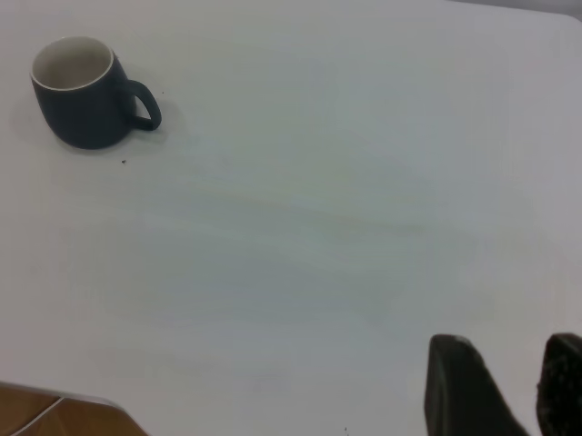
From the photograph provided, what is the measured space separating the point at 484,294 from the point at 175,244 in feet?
0.94

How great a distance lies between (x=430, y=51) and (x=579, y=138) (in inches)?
7.55

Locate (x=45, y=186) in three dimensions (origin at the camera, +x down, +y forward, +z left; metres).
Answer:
(-0.036, 0.558, 0.241)

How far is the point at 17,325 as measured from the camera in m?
0.48

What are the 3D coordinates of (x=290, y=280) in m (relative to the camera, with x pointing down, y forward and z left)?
(0.053, 0.504, -0.004)

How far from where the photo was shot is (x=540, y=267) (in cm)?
51.0

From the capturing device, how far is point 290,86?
62.8 cm

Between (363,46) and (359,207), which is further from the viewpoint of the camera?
(363,46)

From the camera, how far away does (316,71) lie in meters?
0.64

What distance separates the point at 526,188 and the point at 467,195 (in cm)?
6.0

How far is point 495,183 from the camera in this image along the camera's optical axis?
1.831 feet

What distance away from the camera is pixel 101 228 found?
1.749 ft

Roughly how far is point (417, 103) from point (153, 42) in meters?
0.32

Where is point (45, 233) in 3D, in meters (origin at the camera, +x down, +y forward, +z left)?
(0.011, 0.530, 0.229)

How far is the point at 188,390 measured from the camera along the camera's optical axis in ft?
1.49

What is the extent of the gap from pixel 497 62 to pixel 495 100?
61mm

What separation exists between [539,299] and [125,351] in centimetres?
36.4

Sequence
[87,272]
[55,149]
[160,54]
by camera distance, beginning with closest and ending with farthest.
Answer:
[87,272] → [55,149] → [160,54]

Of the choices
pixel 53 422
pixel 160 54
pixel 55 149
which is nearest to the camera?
pixel 53 422

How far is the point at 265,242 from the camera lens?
52.4cm

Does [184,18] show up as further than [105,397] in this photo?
Yes

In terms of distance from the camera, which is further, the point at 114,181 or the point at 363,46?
the point at 363,46

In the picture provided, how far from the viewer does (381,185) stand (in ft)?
1.83
